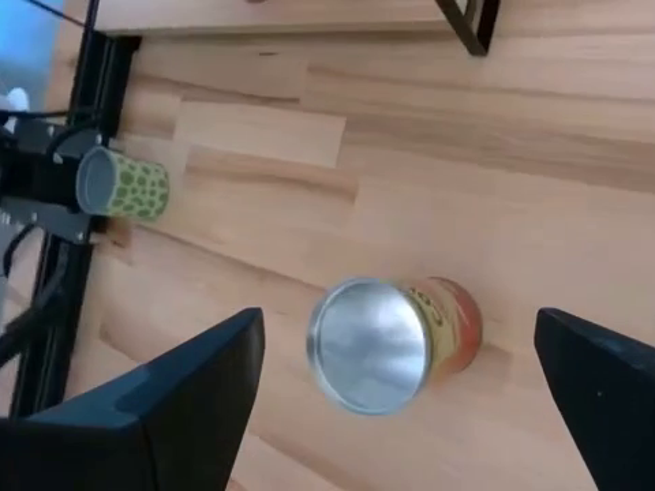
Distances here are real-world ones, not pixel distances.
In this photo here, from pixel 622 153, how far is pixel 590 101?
0.122ft

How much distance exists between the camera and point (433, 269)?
298mm

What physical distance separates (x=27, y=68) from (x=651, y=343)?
3071 millimetres

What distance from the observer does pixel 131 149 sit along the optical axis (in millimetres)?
504

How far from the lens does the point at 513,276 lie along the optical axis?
10.56 inches

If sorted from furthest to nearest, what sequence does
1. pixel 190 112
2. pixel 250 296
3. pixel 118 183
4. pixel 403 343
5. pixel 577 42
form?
pixel 190 112
pixel 118 183
pixel 250 296
pixel 577 42
pixel 403 343

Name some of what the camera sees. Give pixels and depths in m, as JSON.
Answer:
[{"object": "silver-topped orange corn can", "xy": [388, 340], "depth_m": 0.212}]

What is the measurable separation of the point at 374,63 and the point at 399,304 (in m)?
0.211

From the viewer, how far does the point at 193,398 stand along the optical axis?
2.83 inches

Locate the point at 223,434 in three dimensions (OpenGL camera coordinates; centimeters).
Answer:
(-1.9, -3.5, -8.3)

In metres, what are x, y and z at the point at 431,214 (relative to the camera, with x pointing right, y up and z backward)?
(0.073, 0.021, -0.302)

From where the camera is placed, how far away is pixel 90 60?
0.530 metres

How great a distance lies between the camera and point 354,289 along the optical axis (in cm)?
22.4

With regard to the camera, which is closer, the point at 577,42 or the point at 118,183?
the point at 577,42

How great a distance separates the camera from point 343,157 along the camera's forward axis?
1.138 feet

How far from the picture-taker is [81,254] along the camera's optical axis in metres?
0.524

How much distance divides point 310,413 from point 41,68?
275.3cm

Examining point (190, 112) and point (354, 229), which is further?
point (190, 112)
